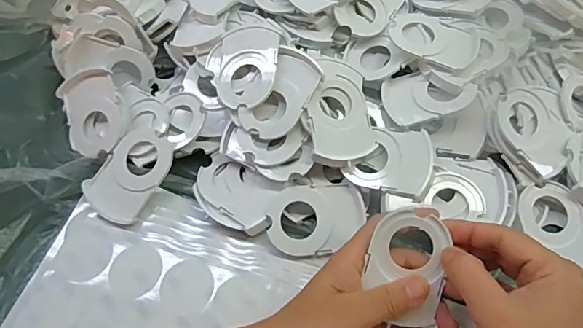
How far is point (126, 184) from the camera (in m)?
0.398
